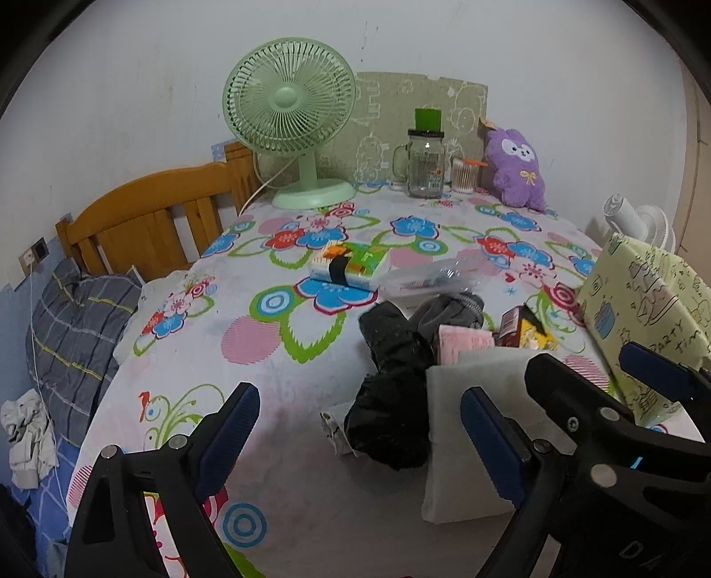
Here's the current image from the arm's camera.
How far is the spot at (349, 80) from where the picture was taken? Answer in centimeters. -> 31.7 cm.
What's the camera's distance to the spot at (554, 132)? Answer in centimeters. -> 47.8 cm.
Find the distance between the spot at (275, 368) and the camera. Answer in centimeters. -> 19.9 cm.
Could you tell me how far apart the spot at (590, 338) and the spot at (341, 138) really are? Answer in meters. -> 0.617 m.
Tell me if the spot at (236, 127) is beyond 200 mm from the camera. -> Yes.
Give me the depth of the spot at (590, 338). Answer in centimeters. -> 20.0 cm.
